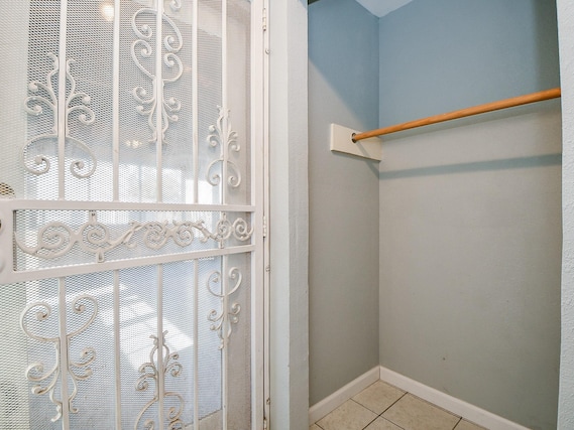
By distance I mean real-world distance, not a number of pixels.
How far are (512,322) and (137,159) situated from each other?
1.83m

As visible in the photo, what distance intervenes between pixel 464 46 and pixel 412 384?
2009 mm

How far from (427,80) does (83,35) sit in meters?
1.69

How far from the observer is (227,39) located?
106 centimetres

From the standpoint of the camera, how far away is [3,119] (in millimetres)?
649

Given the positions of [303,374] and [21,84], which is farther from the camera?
[303,374]

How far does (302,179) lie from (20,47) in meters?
0.98

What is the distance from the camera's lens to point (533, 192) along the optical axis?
1.21m

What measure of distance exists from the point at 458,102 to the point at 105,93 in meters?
1.70

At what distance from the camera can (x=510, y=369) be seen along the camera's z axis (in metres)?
1.27

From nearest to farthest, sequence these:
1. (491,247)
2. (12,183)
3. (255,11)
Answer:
(12,183) < (255,11) < (491,247)

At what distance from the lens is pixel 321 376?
138 centimetres

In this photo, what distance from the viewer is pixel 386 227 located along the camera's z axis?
1701 millimetres

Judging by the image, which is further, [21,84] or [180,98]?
[180,98]

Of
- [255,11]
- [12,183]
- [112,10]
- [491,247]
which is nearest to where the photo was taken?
[12,183]

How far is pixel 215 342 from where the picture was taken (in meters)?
1.02

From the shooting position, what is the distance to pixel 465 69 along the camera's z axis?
1412 millimetres

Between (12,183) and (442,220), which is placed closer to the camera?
(12,183)

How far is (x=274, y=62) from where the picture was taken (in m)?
1.15

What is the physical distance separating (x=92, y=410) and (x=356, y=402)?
4.40ft

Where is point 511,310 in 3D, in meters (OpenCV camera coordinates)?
(1.12, 0.48, 1.27)

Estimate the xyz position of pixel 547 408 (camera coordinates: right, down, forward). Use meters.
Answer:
(1.19, 0.89, 1.17)

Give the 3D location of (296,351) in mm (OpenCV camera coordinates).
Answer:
(41, 631, 1149)
